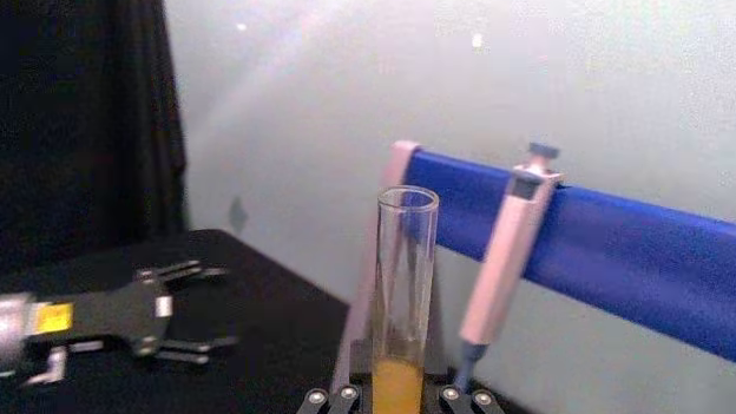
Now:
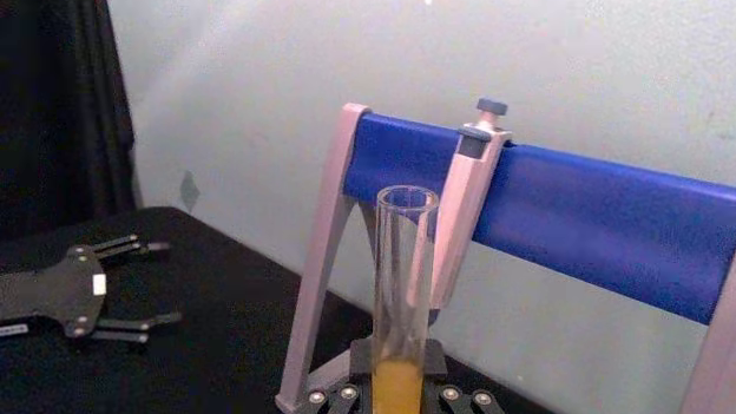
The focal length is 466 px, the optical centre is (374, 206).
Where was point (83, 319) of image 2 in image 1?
[149, 338]
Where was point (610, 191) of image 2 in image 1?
[661, 236]
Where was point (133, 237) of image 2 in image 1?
[195, 262]
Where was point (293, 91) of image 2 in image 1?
[342, 123]
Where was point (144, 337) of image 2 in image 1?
[204, 359]
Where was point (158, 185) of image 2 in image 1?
[208, 208]
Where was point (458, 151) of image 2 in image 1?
[509, 191]
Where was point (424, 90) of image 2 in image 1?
[471, 126]
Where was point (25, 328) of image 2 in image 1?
[99, 345]
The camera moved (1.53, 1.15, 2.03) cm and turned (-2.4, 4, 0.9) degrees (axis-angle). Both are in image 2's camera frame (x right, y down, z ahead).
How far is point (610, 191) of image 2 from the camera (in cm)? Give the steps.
Same point in image 1: (661, 236)
Lens distortion: small
With the camera's turn undone = (661, 236) rotated by (2.4, -4, -0.9) degrees = (618, 212)
Disparity in y = 212 - 191 = 21 px
Pixels from centre = 212 - 206 = 6 px
Depth = (focal length * move down - pixels from centre * move ahead) / disparity = (466 * 1.15 - 6 * 2.03) / 21 = (535.9 - 12.18) / 21 = 523.72 / 21 = 24.9 cm
